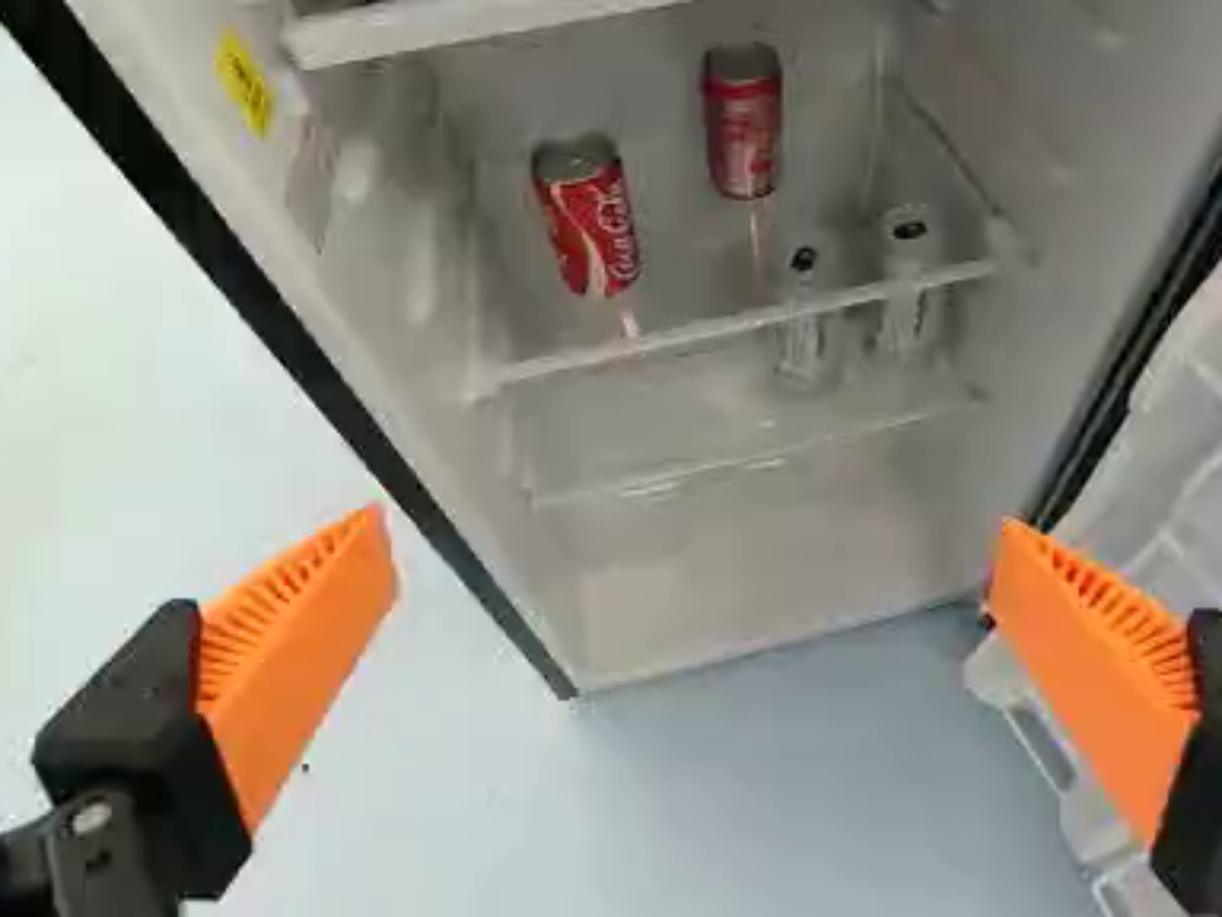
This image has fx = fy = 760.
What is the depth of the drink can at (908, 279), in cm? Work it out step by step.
Actual size ≈ 12.7 cm
Edges: (908, 205), (908, 358)
Size in pixels = 358 − 205 = 153 px
Distance from the camera = focal length × actual size / size in pixels = 760 × 12.7 / 153 = 63.1 cm
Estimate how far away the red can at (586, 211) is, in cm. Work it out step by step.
Actual size ≈ 10.9 cm
Edges: (568, 137), (607, 295)
Size in pixels = √((607 − 568)² + (295 − 137)²) = 163 px
Distance from the camera = focal length × actual size / size in pixels = 760 × 10.9 / 163 = 50.8 cm
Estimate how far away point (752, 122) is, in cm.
53.7
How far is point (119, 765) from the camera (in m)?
0.100
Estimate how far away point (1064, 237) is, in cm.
47.8
